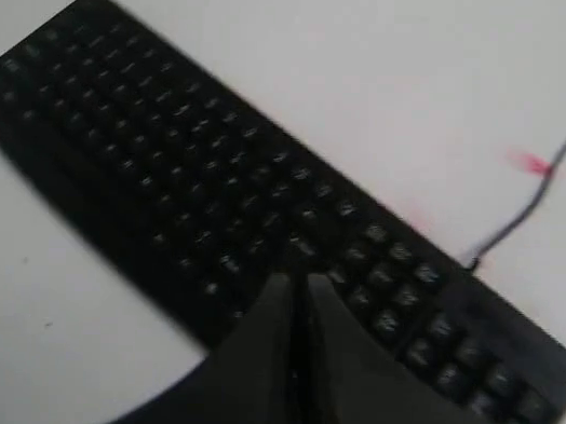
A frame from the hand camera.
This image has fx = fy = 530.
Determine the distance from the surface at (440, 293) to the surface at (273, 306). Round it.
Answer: approx. 24 centimeters
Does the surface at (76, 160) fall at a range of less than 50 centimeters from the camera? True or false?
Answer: true
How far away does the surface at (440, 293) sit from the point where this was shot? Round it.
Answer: approx. 31 centimeters
